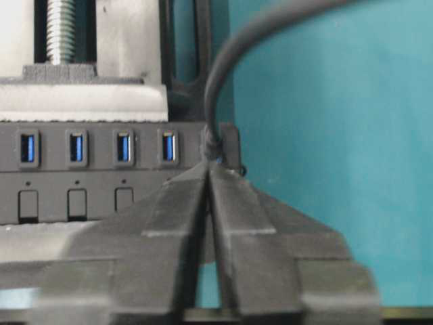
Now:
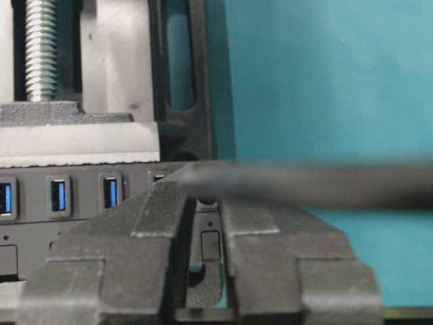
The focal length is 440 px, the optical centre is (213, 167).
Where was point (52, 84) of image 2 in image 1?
[70, 49]
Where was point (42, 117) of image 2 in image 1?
[62, 78]
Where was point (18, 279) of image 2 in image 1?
[38, 221]
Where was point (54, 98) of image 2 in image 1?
[72, 62]
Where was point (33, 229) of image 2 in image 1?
[52, 177]
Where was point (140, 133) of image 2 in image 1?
[150, 96]
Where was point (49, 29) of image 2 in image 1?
[68, 0]
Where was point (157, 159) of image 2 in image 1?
[166, 119]
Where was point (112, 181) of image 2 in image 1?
[125, 138]
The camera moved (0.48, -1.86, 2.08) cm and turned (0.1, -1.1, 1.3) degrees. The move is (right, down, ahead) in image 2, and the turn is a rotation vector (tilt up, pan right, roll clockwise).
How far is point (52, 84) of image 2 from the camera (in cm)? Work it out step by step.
Match in image 1: (70, 49)
Lens distortion: small
With the camera's turn undone = (70, 49) rotated by (-0.1, 1.1, -1.3) degrees = (77, 54)
Disparity in y = 54 - 84 = -30 px
Pixels from centre = 54 - 167 = -113 px
Depth = (focal length * move down - pixels from centre * move ahead) / disparity = (440 * (-1.86) - (-113) * 2.08) / (-30) = (-818.4 - (-235.04)) / (-30) = -583.36 / (-30) = 19.4 cm
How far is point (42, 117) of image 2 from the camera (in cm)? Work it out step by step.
Match in image 1: (62, 78)
Lens distortion: small
With the camera's turn undone = (62, 78) rotated by (-0.1, 1.1, -1.3) degrees = (69, 83)
Disparity in y = 83 - 117 = -34 px
Pixels from centre = 83 - 167 = -84 px
Depth = (focal length * move down - pixels from centre * move ahead) / disparity = (440 * (-1.86) - (-84) * 2.08) / (-34) = (-818.4 - (-174.72)) / (-34) = -643.68 / (-34) = 18.9 cm
